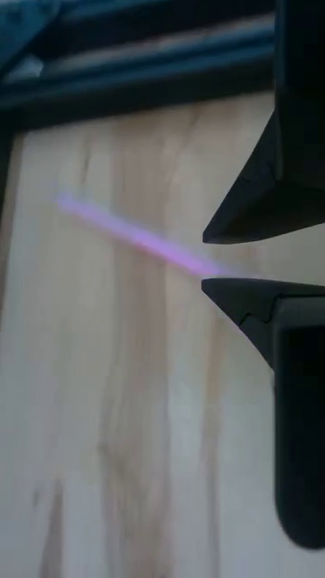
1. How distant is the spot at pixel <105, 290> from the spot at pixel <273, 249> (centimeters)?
Approx. 8.0 centimeters.
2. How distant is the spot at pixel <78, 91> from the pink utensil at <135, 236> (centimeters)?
Approx. 8.9 centimeters.
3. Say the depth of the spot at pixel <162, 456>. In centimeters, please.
Approx. 12.1 centimeters.
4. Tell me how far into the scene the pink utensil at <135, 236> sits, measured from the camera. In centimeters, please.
Approx. 14.5 centimeters.
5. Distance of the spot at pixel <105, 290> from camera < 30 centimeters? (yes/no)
Yes.
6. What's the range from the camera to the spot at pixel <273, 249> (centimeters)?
Approx. 12.9 centimeters.
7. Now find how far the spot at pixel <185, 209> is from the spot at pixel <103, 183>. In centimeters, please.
Approx. 4.8 centimeters.
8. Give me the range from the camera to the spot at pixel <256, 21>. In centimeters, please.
Approx. 15.6 centimeters.
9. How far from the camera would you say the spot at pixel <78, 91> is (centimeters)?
Approx. 15.9 centimeters.
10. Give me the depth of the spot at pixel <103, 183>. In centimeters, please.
Approx. 15.6 centimeters.
